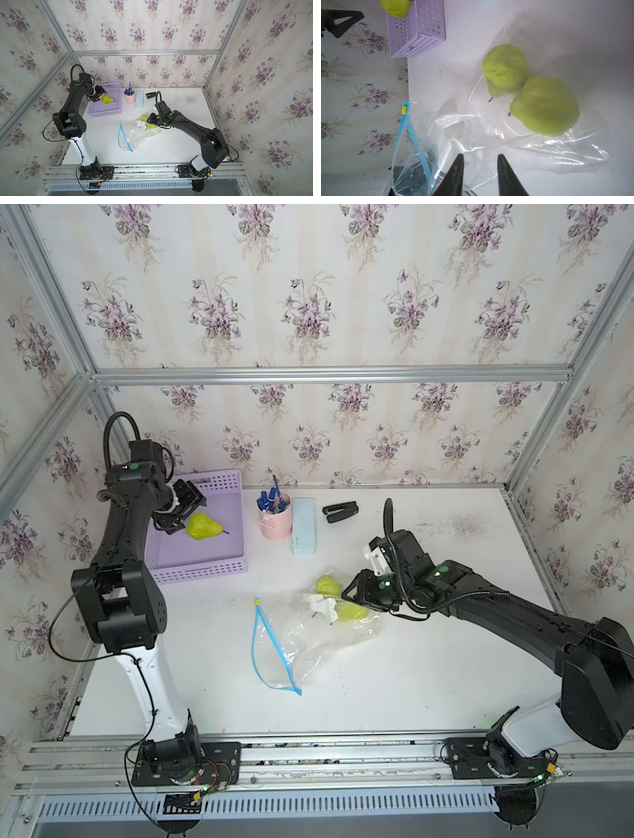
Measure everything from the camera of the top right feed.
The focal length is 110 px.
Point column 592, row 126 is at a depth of 6 in.
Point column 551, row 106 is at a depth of 5 in.
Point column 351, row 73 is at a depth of 18 in.
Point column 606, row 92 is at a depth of 5 in.
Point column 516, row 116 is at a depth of 6 in.
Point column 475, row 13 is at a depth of 10 in.
